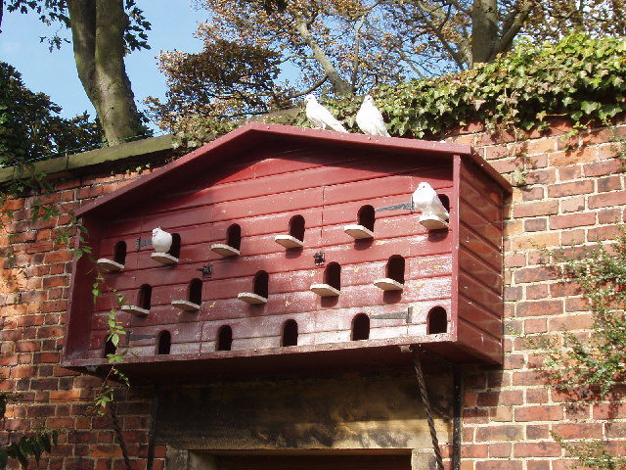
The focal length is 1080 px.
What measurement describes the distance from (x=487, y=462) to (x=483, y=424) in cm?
21

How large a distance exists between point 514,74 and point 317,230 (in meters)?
1.49

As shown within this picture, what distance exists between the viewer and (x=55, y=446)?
7371 millimetres

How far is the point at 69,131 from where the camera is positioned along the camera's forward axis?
13414mm

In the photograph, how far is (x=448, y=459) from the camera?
5891mm

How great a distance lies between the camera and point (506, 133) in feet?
21.2

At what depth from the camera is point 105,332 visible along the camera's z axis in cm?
686

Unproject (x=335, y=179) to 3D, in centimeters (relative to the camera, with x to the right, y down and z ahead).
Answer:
(13, -32, 632)

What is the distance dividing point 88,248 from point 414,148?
205cm

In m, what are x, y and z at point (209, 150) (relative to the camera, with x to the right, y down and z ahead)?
(-0.64, -0.52, 6.70)

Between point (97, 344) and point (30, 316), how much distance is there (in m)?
1.17

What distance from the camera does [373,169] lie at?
6223mm

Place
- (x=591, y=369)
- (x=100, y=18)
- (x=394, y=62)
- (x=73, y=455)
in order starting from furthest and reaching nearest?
(x=394, y=62) → (x=100, y=18) → (x=73, y=455) → (x=591, y=369)

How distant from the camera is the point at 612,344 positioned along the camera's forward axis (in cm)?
566

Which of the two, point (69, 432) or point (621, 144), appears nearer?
point (621, 144)

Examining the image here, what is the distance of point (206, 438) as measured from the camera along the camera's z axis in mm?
6738

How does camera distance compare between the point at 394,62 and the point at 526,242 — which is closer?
the point at 526,242

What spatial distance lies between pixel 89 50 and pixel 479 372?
6315 mm

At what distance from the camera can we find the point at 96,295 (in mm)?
6426

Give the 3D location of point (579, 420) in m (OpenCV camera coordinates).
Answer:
(1.39, 0.96, 5.63)

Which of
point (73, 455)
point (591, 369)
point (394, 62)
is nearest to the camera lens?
point (591, 369)

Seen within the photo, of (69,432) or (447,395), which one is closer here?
(447,395)

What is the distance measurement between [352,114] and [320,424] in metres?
2.10
